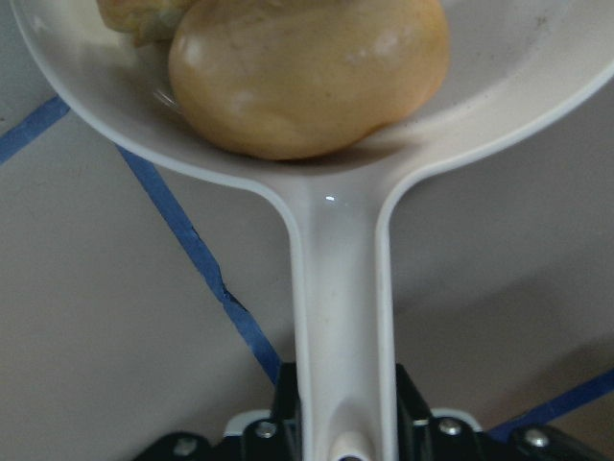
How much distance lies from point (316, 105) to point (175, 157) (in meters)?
0.049

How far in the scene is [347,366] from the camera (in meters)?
0.140

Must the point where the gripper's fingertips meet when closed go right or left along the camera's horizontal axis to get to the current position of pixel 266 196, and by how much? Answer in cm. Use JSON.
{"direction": "left", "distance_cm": 2.6}

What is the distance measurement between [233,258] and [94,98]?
8.7 cm

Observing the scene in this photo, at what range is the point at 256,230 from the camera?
0.658 ft

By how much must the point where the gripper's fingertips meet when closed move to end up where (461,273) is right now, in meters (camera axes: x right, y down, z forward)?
(0.055, -0.040, 0.035)

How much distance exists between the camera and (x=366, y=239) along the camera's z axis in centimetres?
14.4

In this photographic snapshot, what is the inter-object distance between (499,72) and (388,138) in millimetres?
47

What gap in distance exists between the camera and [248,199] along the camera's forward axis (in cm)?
19.9

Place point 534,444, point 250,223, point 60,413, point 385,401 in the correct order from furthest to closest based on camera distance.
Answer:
1. point 60,413
2. point 250,223
3. point 385,401
4. point 534,444

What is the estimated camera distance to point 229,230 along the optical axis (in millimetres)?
202

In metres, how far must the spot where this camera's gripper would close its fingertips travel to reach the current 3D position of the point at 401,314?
0.054

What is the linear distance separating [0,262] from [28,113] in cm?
7.5

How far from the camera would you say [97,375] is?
0.730 feet

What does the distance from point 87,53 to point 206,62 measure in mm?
55

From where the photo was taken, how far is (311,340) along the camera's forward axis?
0.141 meters

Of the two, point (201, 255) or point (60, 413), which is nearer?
point (201, 255)

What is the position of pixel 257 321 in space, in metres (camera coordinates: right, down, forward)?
(-0.026, 0.044, 0.208)

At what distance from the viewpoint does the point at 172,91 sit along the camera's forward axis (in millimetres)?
176

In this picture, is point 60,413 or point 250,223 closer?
point 250,223

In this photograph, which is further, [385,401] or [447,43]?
[447,43]

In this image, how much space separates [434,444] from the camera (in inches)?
4.12

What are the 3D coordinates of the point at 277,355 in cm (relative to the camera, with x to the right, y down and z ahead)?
(-1.7, 6.1, 21.0)

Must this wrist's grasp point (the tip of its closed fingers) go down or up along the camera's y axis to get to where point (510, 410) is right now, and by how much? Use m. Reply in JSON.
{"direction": "down", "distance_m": 0.024}

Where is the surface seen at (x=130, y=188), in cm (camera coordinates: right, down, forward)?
(-8.3, -1.8, 20.3)

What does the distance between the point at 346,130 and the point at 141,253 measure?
11.8 centimetres

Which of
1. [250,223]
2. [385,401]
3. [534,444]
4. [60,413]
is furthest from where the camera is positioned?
[60,413]
